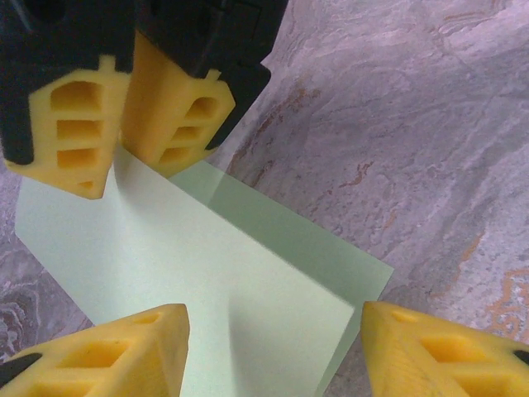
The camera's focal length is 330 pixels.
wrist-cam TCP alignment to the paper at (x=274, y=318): 0.0 cm right; 0.5 cm up
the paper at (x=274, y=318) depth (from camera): 8.7 cm
